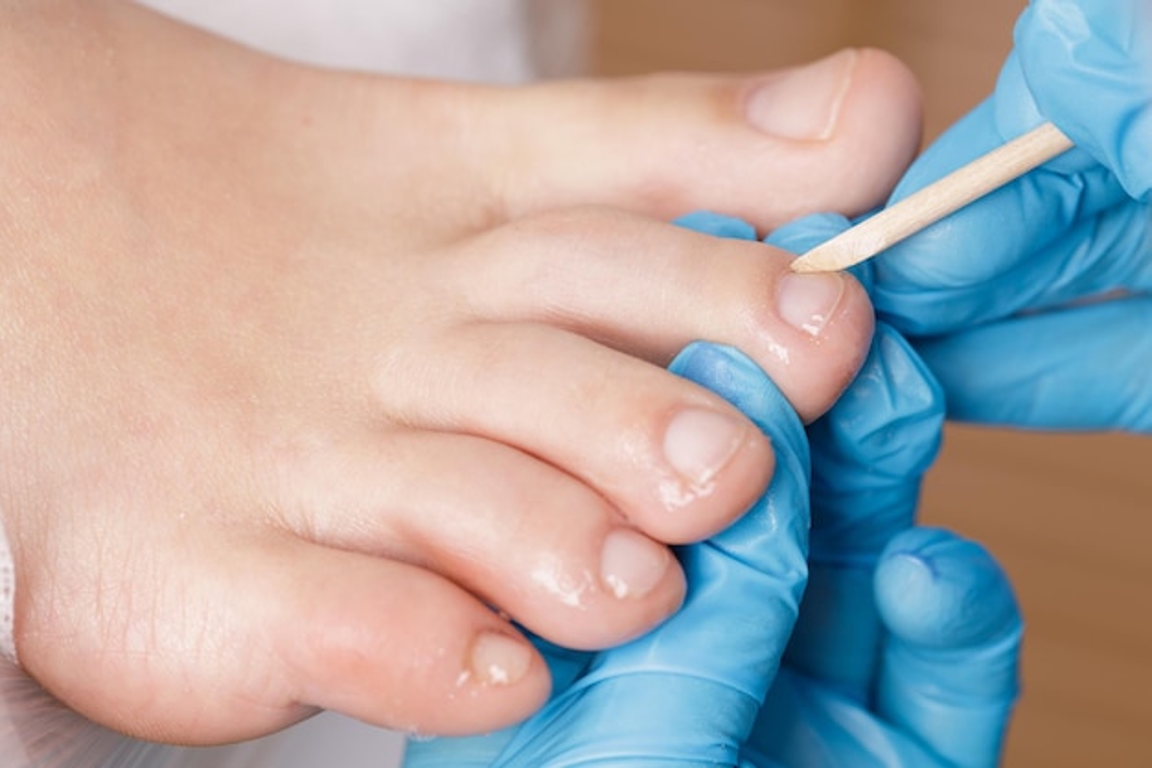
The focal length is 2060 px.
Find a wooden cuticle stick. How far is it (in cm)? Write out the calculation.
Pixel: (935, 201)
Edge pixels: (795, 271), (1064, 135)
Apparent size = √((1064 - 795)² + (271 - 135)²) = 301 px
True size ≈ 3.9 cm
Depth = focal length × true size / apparent size = 2060 × 3.9 / 301 = 26.7 cm
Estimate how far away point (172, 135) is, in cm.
30.9
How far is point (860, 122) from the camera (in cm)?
30.9
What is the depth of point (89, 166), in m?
0.30
